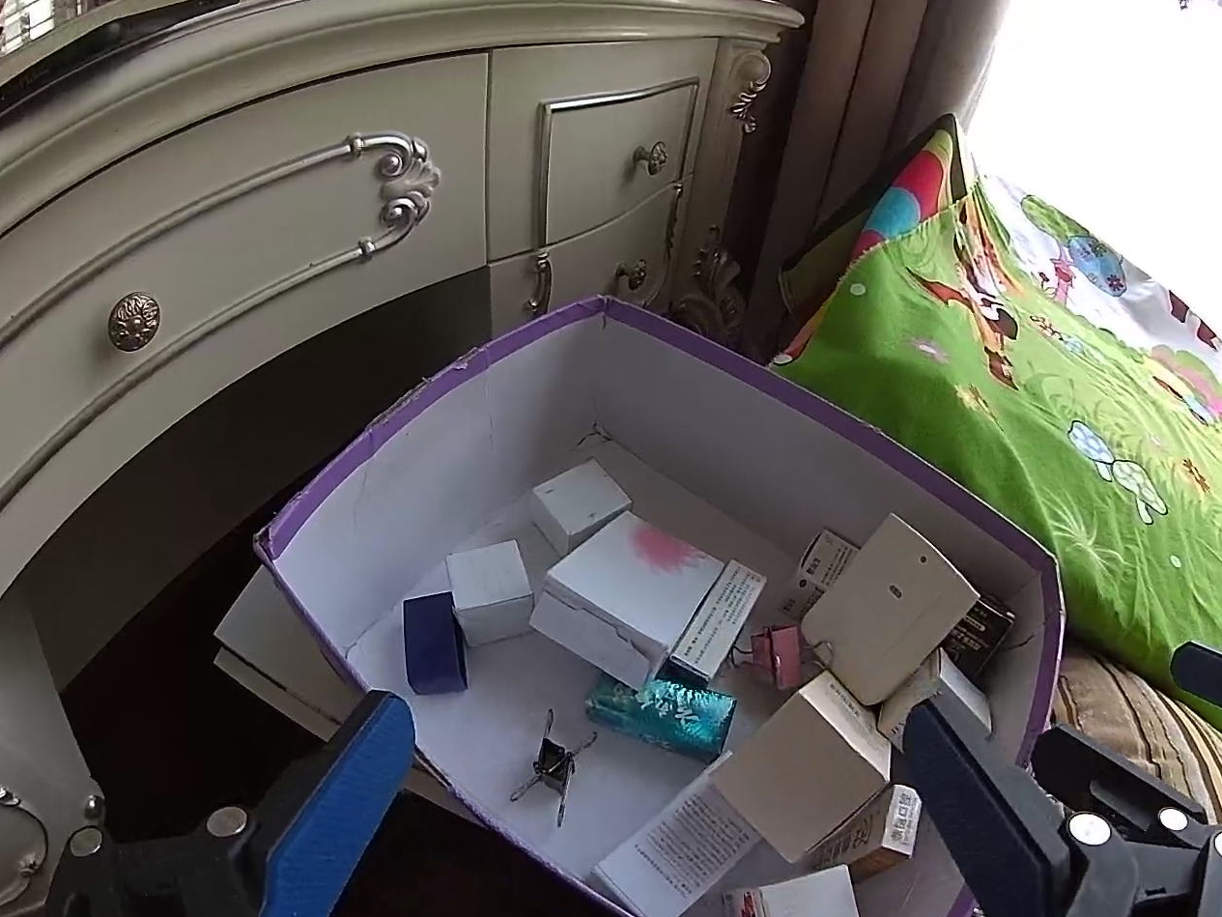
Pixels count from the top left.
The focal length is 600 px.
An arm moving in from the image's left side grabs the first object it reaches horizontally. Which is it, the cream dresser or the black binder clip?
=> the cream dresser
After rotating the photo 90 degrees clockwise, is the black binder clip higher or lower than the cream dresser?
=> lower
